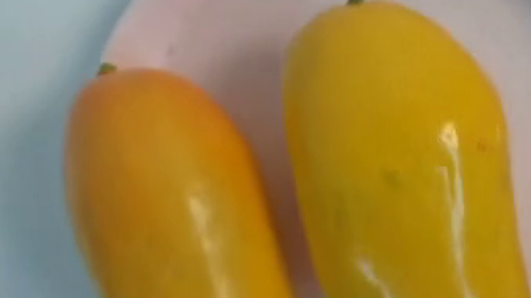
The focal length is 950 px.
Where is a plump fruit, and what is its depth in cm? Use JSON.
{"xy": [169, 214], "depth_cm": 26.5}
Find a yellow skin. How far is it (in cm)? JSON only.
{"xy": [395, 123], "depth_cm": 25.7}
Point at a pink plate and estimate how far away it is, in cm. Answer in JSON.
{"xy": [215, 18], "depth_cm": 33.3}
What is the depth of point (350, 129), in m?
0.26
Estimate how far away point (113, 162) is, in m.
0.27
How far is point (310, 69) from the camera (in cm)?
27.3
